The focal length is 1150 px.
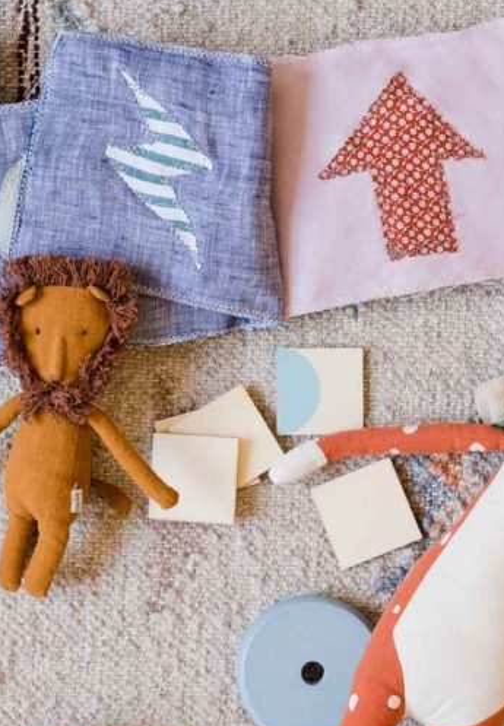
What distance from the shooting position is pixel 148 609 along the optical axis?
0.85 m

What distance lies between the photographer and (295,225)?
835mm

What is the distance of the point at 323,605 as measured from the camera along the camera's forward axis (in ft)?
2.75

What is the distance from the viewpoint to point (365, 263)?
84 centimetres

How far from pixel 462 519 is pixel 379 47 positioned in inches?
13.5

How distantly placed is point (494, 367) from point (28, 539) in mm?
361

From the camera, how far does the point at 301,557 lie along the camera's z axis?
86 centimetres

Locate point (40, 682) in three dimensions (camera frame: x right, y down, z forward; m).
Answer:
(-0.16, 0.23, 0.85)

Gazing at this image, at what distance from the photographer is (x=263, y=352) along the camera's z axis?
86 centimetres

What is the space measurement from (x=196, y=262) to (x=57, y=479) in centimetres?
18

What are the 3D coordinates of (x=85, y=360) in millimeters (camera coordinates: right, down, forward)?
(-113, -2, 775)

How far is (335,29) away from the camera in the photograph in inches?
33.8

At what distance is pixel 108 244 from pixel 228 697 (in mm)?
343

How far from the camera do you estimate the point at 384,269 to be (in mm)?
836

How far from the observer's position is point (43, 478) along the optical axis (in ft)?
2.59

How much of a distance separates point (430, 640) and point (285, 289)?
0.26 m

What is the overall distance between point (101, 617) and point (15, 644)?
0.22ft

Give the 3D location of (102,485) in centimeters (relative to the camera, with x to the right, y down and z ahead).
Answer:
(-11, 9, 84)
